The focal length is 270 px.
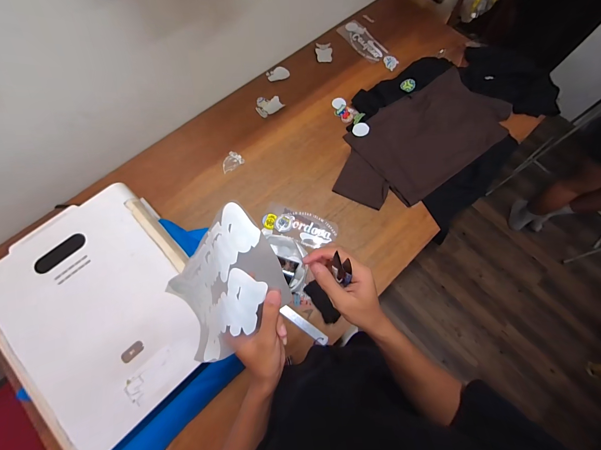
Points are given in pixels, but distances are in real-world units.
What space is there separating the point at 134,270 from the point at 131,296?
0.06m

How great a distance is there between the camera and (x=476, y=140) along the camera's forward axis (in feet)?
3.29

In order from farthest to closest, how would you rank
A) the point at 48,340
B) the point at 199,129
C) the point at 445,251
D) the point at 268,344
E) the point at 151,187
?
the point at 445,251 > the point at 199,129 > the point at 151,187 > the point at 48,340 > the point at 268,344

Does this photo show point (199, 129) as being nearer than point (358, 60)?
Yes

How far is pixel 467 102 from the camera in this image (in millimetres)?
1012

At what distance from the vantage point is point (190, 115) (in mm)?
1012

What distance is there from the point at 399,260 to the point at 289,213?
1.253ft

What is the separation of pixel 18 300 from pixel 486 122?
4.883ft

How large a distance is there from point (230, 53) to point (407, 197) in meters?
0.81

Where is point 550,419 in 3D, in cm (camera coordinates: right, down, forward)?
(124.8, 97.2, 135.6)

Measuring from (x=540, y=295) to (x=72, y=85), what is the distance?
2418 mm

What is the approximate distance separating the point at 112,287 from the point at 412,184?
36.23 inches

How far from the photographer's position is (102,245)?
66.2cm

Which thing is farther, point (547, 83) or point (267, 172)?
point (547, 83)

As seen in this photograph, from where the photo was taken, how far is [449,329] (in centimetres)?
154.7

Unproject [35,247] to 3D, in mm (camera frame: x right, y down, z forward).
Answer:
(-640, 55, 656)

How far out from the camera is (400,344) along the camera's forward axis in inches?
14.58

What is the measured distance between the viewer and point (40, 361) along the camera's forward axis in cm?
57.3

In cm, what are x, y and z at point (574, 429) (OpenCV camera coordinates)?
(130.5, 97.4, 129.6)

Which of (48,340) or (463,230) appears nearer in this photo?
(48,340)

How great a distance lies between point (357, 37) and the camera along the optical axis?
118.0 cm

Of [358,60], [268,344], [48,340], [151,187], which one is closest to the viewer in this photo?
[268,344]

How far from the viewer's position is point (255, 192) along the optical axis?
0.92 m
